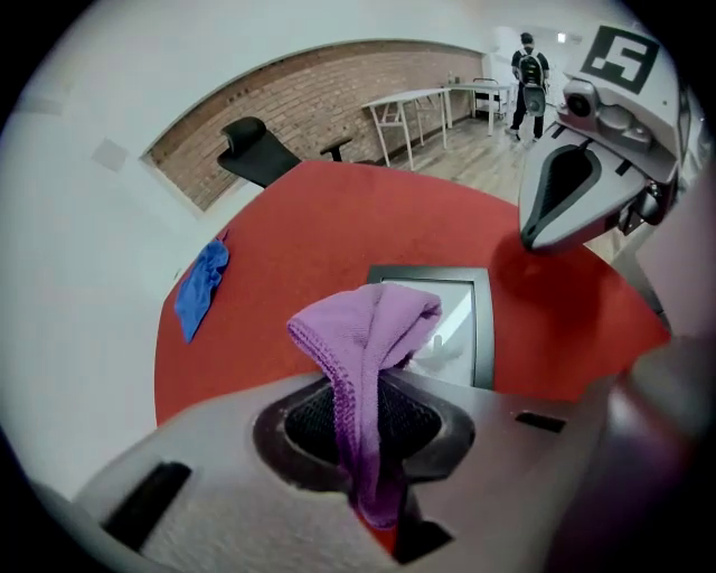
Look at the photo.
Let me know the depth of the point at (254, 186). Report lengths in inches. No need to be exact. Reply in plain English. Close to 25 inches.
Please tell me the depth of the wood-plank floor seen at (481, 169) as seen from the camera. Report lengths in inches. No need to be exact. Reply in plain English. Close to 52 inches.
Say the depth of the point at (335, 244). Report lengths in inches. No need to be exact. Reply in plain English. Somewhere near 9 inches.
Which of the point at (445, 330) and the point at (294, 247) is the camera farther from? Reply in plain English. The point at (294, 247) is the farther one.
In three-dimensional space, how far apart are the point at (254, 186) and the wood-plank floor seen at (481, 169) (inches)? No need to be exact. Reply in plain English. Straight line: 81 inches.
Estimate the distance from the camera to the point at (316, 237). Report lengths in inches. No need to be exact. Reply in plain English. Around 10 inches.
